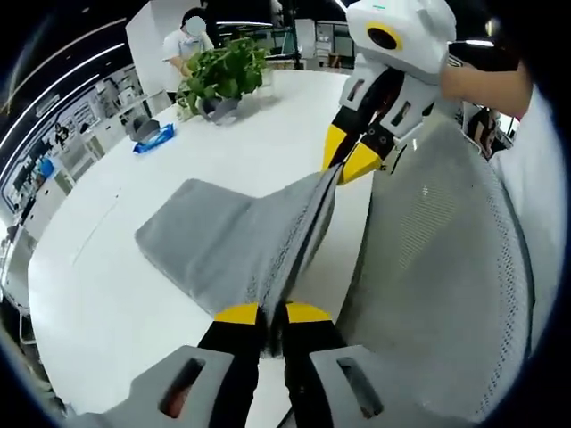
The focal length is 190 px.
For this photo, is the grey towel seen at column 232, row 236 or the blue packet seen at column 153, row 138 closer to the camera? The grey towel
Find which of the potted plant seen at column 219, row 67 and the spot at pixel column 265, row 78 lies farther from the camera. The spot at pixel column 265, row 78
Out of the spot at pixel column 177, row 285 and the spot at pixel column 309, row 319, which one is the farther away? The spot at pixel column 177, row 285
